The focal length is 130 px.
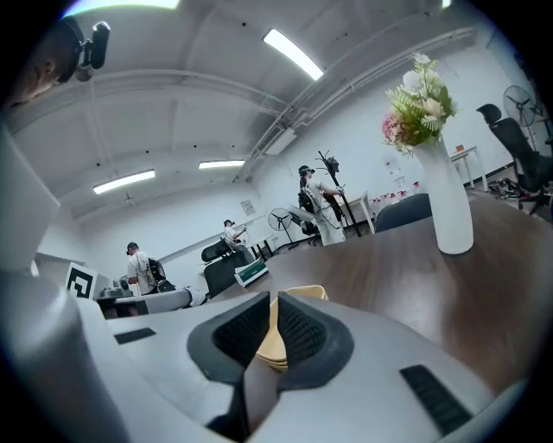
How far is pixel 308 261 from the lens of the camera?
56.6 centimetres

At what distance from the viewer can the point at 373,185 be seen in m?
2.370

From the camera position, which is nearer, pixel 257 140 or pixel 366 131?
pixel 366 131

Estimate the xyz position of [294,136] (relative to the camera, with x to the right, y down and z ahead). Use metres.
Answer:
(0.467, -2.362, 2.982)

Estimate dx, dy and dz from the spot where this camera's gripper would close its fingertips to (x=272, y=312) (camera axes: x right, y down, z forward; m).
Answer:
(-0.001, 0.131, 0.146)

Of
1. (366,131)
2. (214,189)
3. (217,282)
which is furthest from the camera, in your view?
(214,189)

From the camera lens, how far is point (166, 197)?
2922 mm

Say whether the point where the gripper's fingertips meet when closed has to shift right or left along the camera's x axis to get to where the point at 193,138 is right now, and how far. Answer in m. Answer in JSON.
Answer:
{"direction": "left", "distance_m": 1.764}

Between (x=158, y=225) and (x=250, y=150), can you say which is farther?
(x=250, y=150)

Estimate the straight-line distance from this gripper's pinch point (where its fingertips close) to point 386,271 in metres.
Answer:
0.312

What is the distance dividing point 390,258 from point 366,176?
296.3cm

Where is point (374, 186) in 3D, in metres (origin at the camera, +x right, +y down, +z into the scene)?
(2.116, -0.879, 2.363)

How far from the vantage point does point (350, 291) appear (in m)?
0.266

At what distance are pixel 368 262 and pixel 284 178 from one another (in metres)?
3.991

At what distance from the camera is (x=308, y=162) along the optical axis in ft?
10.680

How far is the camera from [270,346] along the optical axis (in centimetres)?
20.4

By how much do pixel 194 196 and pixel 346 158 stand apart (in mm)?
4146

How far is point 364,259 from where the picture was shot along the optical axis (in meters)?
0.354

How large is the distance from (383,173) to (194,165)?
172.36 inches

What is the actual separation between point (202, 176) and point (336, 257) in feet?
13.466

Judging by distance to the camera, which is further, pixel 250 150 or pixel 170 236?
pixel 250 150

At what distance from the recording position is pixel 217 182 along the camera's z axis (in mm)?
3998

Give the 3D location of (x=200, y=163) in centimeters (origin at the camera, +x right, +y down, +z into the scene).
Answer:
(-158.6, -131.9, 234.7)

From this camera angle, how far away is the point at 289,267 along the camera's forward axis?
24.05 inches

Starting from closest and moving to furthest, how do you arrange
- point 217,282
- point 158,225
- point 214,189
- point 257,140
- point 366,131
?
point 217,282
point 366,131
point 158,225
point 257,140
point 214,189

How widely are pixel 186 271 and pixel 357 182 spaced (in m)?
4.682

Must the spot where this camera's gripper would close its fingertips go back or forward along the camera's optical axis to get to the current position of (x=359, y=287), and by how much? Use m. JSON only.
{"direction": "forward", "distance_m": 0.152}
